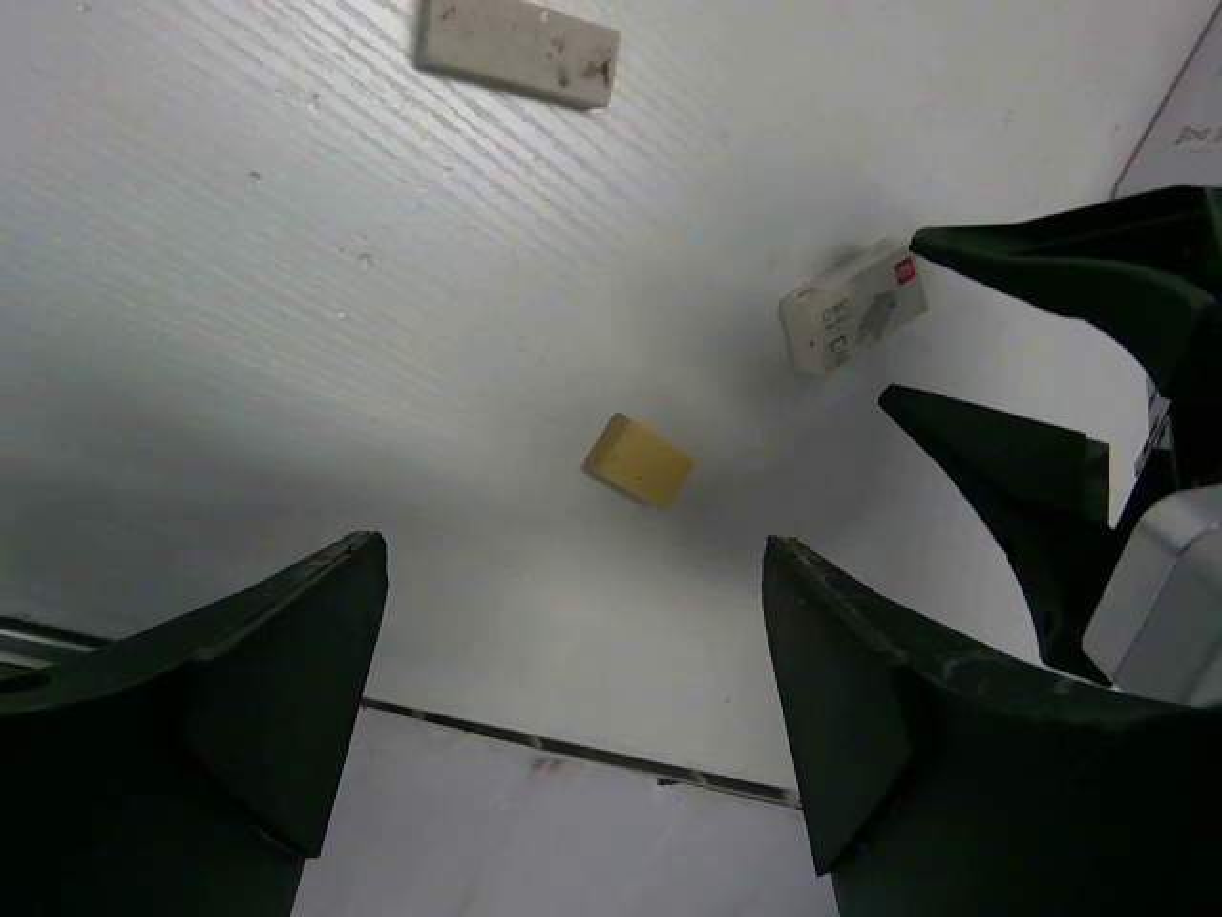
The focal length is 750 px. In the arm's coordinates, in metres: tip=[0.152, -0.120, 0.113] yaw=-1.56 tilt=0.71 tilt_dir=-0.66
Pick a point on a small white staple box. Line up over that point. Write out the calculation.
Small white staple box: at (850, 306)
Spot straight below the gripper: (426, 421)
Offset right in the image ~ 0.153 m
Offset up in the image ~ 0.029 m
Image right, in the arm's axes = (cos(yaw), sin(yaw)) = (cos(-1.56), sin(-1.56)) = (0.011, -1.000)
Image up, in the arm's axes = (-sin(yaw), cos(yaw)) = (1.000, 0.011)
Move = offset right * image right + offset up * image up = 0.153 * (0.011, -1.000) + 0.029 * (1.000, 0.011) = (0.031, -0.153) m
Goal = tip + move = (0.152, -0.120) + (0.031, -0.153) = (0.183, -0.273) m
Length of the move = sqrt(0.031**2 + (-0.153)**2) = 0.156 m
Lined up before moving (within 0.02 m)? 0.156 >= 0.02, so no
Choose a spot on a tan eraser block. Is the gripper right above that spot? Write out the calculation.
Tan eraser block: at (631, 457)
Spot straight below the gripper: (426, 421)
Offset right in the image ~ 0.066 m
Offset up in the image ~ -0.018 m
Image right, in the arm's axes = (cos(yaw), sin(yaw)) = (cos(-1.56), sin(-1.56)) = (0.011, -1.000)
Image up, in the arm's axes = (-sin(yaw), cos(yaw)) = (1.000, 0.011)
Move = offset right * image right + offset up * image up = 0.066 * (0.011, -1.000) + (-0.018) * (1.000, 0.011) = (-0.017, -0.066) m
Goal = tip + move = (0.152, -0.120) + (-0.017, -0.066) = (0.135, -0.186) m
Length of the move = sqrt((-0.017)**2 + (-0.066)**2) = 0.068 m
Lined up (within 0.02 m)? 0.068 >= 0.02, so no
